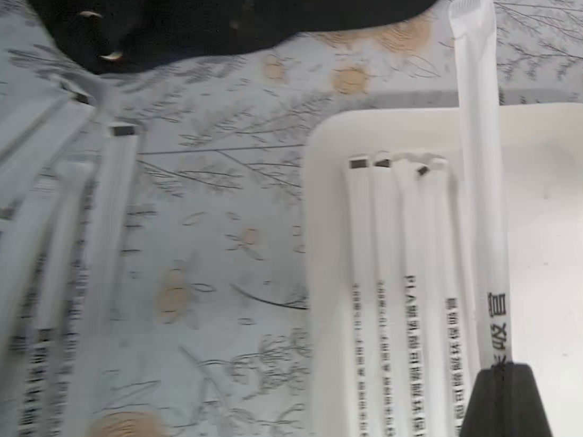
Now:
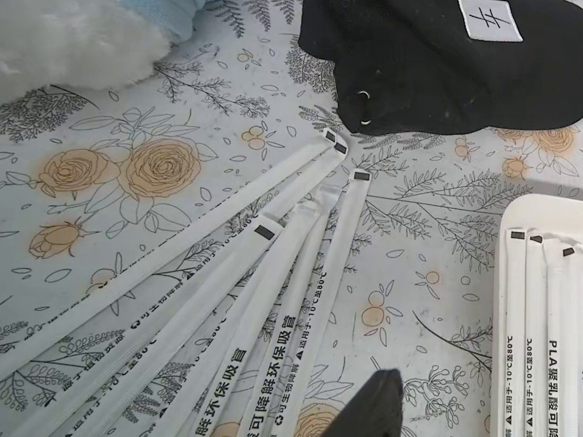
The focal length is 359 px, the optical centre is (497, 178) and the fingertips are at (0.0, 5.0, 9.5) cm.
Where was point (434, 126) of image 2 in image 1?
[220, 45]
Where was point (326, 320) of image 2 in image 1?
[104, 319]
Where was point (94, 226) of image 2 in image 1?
out of view
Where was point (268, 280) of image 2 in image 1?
[0, 291]
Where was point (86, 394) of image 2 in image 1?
out of view
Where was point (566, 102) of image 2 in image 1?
out of view
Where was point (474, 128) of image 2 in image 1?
[277, 37]
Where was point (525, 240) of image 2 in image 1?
[369, 168]
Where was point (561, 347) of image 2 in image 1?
[420, 280]
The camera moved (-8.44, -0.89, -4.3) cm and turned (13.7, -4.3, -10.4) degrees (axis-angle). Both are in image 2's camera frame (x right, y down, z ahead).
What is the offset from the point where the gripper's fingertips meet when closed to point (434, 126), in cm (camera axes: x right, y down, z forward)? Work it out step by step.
In image 1: (220, 45)
Lens distortion: small
With the camera's turn undone = (220, 45) rotated by (-13.7, 4.3, 10.4) degrees = (295, 101)
Shift in x = 295 - 434 = -139 px
Pixels from centre = 295 - 497 = -202 px
Depth = (focal length * move right - pixels from centre * move ahead) / shift = (359 * (-8.44) - (-202) * (-4.3)) / (-139) = (-3029.96 - 868.6) / (-139) = -3898.56 / (-139) = 28.0 cm
Right of the camera: about -4.9 cm
Down from the camera: about -3.8 cm
Offset = (right, down, depth) - fingertips = (-4.9, -3.8, 28.0) - (0.0, 5.0, 9.5) = (-4.9, -8.8, 18.5) cm
Between the fingers? no
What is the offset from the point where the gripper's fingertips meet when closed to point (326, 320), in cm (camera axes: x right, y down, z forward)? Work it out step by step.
In image 1: (104, 319)
Lens distortion: small
With the camera's turn undone = (104, 319) rotated by (-13.7, 4.3, 10.4) degrees = (97, 335)
Shift in x = 97 - 326 = -229 px
Pixels from centre = 97 - 497 = -400 px
Depth = (focal length * move right - pixels from centre * move ahead) / shift = (359 * (-8.44) - (-400) * (-4.3)) / (-229) = (-3029.96 - 1720) / (-229) = -4749.96 / (-229) = 20.7 cm
Right of the camera: about -9.9 cm
Down from the camera: about 7.7 cm
Offset = (right, down, depth) - fingertips = (-9.9, 7.7, 20.7) - (0.0, 5.0, 9.5) = (-9.9, 2.7, 11.2) cm
Between the fingers? no
